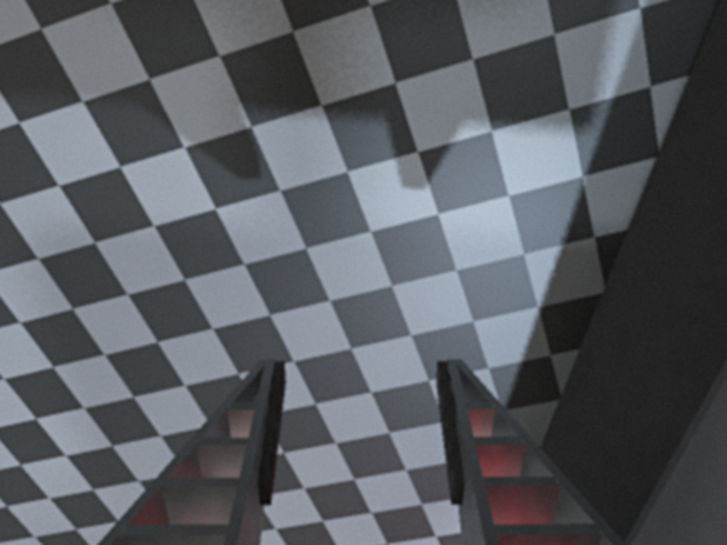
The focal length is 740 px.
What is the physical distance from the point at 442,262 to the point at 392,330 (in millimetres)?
21

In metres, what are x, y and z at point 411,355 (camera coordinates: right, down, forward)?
(0.011, 0.019, 0.171)

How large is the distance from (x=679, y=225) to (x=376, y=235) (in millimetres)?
58

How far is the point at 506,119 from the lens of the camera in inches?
5.40

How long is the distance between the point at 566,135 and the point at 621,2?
2.5cm

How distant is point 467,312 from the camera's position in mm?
163

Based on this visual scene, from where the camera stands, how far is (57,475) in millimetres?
203

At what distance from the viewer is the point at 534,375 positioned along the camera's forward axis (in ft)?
0.566

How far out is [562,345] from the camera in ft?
0.547

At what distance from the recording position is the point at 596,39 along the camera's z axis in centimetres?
12.8

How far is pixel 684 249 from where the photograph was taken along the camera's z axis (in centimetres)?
12.2

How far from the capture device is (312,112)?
0.139 meters

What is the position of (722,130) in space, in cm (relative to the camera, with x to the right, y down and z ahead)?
(5.5, -2.2, 11.5)

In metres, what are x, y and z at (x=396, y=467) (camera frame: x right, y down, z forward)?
(0.008, 0.051, 0.193)

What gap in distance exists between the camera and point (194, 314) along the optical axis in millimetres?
168
